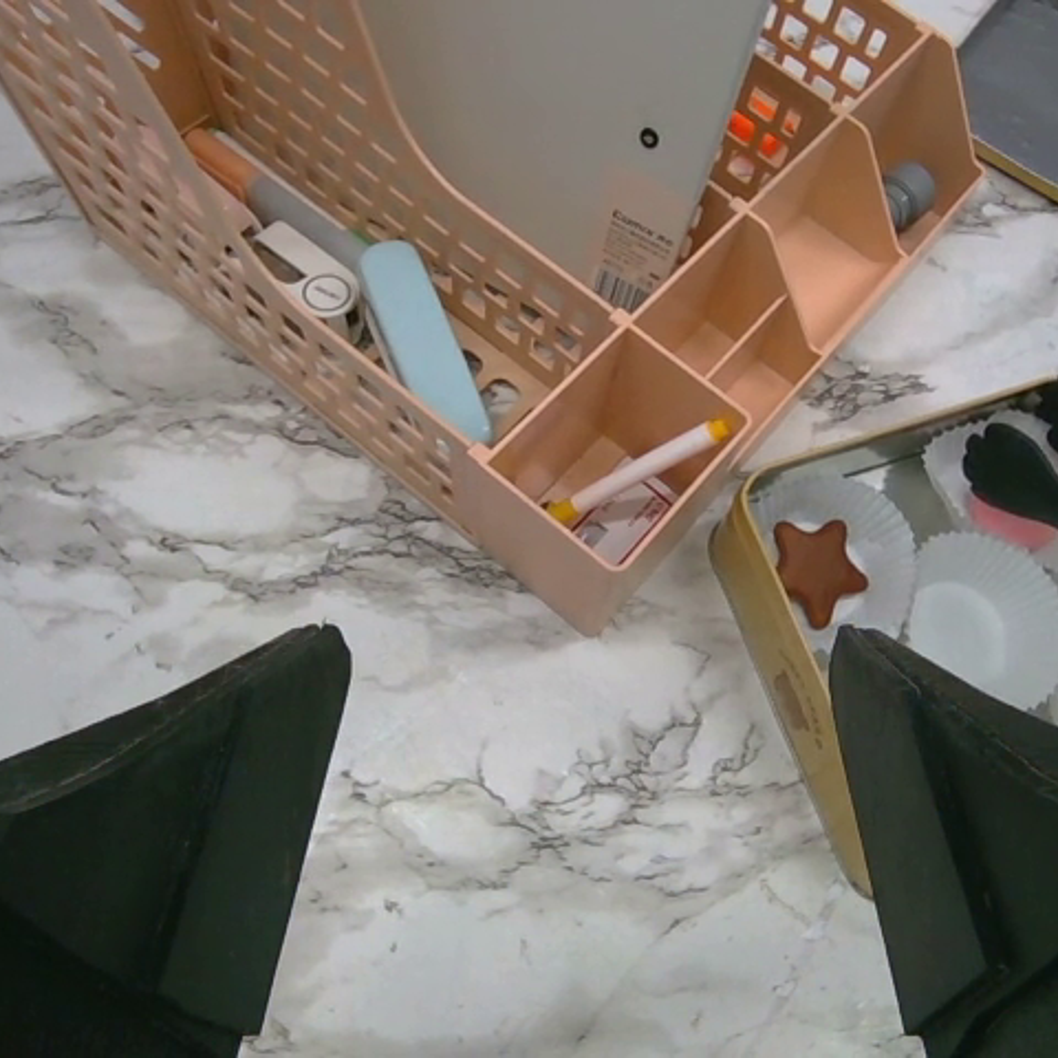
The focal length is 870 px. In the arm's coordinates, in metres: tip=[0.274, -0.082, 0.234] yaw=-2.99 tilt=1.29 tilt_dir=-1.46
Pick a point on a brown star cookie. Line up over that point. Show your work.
Brown star cookie: at (816, 567)
Where the gripper would land: (532, 806)
Error right in the picture ≈ 0.121 m
Error up in the picture ≈ 0.102 m
Picture right, in the arm's axes = (cos(yaw), sin(yaw)) = (cos(-2.99), sin(-2.99)) = (-0.989, -0.151)
Picture up, in the arm's axes = (-sin(yaw), cos(yaw)) = (0.151, -0.989)
Move = error right · picture right + error up · picture up = 0.121 · (-0.989, -0.151) + 0.102 · (0.151, -0.989) = (-0.104, -0.119) m
Goal = tip + move = (0.274, -0.082) + (-0.104, -0.119) = (0.170, -0.201) m
Distance to move = √((-0.104)² + (-0.119)²) = 0.158 m
Lined up already (within 0.02 m)? 0.158 ≥ 0.02, so no
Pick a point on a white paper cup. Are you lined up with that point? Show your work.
White paper cup: at (986, 611)
Where the gripper would land: (532, 806)
Error right in the picture ≈ 0.205 m
Error up in the picture ≈ 0.088 m
Picture right, in the arm's axes = (cos(yaw), sin(yaw)) = (cos(-2.99), sin(-2.99)) = (-0.989, -0.151)
Picture up, in the arm's axes = (-sin(yaw), cos(yaw)) = (0.151, -0.989)
Move = error right · picture right + error up · picture up = 0.205 · (-0.989, -0.151) + 0.088 · (0.151, -0.989) = (-0.189, -0.118) m
Goal = tip + move = (0.274, -0.082) + (-0.189, -0.118) = (0.085, -0.200) m
Distance to move = √((-0.189)² + (-0.118)²) = 0.223 m
Lined up (within 0.02 m)? 0.223 ≥ 0.02, so no
